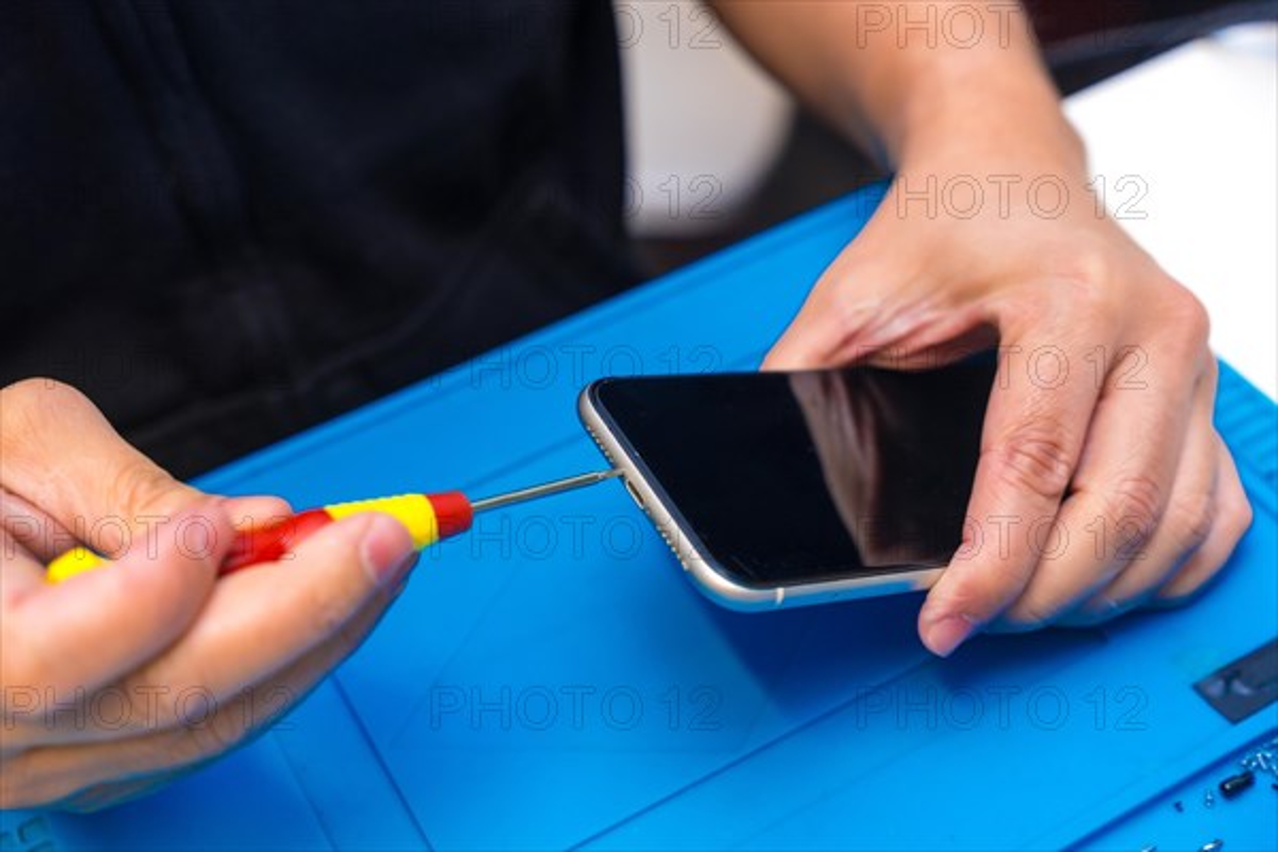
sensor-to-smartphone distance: 48.5 centimeters
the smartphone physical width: 6.0 centimeters
